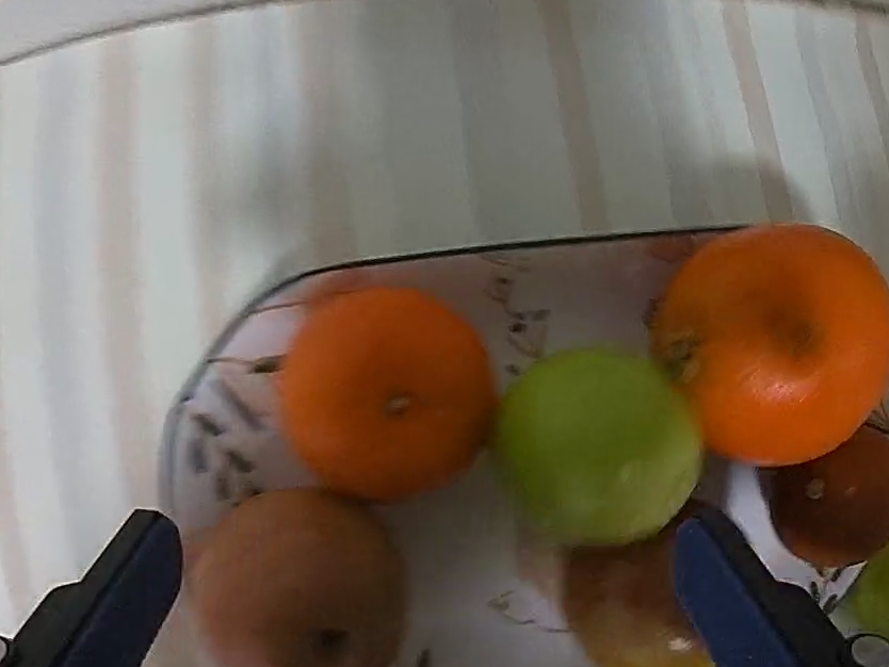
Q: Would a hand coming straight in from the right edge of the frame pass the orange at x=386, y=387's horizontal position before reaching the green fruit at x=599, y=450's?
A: No
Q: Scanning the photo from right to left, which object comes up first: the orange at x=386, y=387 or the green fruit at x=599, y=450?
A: The green fruit
